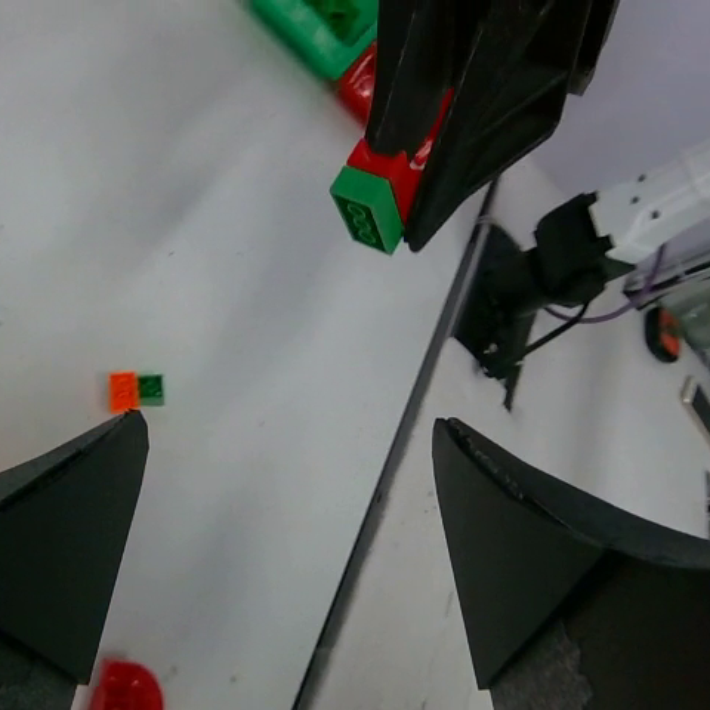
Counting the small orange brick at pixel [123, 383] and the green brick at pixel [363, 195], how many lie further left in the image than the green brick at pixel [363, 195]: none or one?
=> one
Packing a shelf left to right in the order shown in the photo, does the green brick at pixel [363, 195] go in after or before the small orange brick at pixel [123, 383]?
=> after
